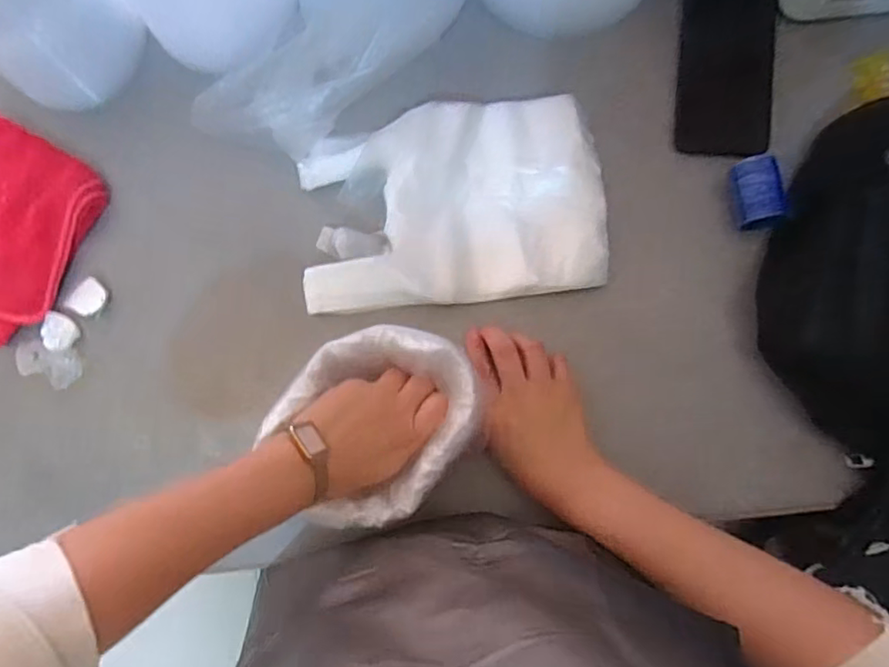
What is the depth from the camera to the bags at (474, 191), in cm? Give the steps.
Edge pixels: (303, 275), (609, 251)
Real span across the line of sight ≈ 26.8 cm
Apparent span = √((609 - 303)² + (275 - 251)²) = 307 px
Focal length ≈ 590 px
Distance from the camera = focal length × real span / apparent span = 590 × 26.8 / 307 = 51.5 cm
